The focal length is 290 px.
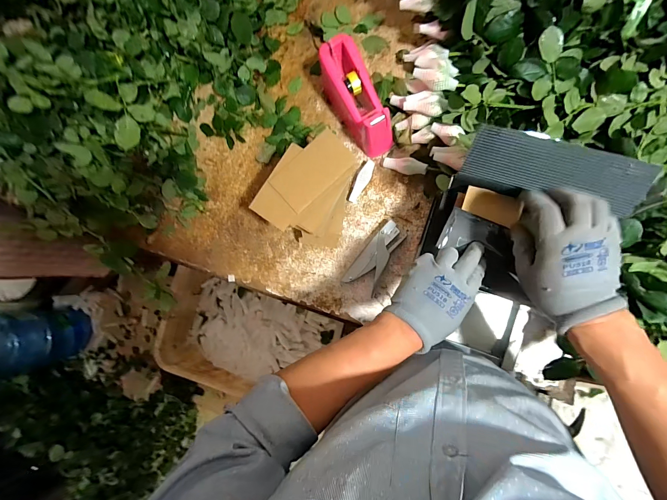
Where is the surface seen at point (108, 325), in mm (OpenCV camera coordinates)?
(-1084, 363, 1421)

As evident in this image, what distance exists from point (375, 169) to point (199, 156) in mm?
388

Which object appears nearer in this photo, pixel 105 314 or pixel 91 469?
pixel 91 469

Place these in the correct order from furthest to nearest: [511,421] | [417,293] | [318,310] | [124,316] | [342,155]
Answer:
[124,316]
[318,310]
[342,155]
[417,293]
[511,421]

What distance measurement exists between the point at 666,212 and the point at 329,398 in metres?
0.50

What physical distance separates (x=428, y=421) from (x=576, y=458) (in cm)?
12.2

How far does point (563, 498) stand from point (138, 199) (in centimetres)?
75.9

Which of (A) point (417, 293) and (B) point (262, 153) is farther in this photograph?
(B) point (262, 153)

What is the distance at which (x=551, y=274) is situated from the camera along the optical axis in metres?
0.31

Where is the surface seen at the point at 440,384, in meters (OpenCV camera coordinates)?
(0.113, 0.143, 0.313)

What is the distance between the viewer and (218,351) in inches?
46.07

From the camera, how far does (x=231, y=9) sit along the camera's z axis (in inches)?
23.61

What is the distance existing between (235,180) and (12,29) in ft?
2.56

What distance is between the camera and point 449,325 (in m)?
0.36

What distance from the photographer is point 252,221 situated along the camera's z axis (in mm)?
634

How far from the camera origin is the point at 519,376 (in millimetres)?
535

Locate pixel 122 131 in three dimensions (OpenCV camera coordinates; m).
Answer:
(-0.392, -0.220, 0.548)

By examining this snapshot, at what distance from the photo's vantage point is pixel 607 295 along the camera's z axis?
12.20 inches

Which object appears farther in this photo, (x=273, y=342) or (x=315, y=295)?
(x=273, y=342)

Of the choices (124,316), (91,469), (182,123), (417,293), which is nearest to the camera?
(417,293)

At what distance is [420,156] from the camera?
0.58 metres

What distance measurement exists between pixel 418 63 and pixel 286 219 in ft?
1.28

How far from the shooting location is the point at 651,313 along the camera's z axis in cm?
38.2
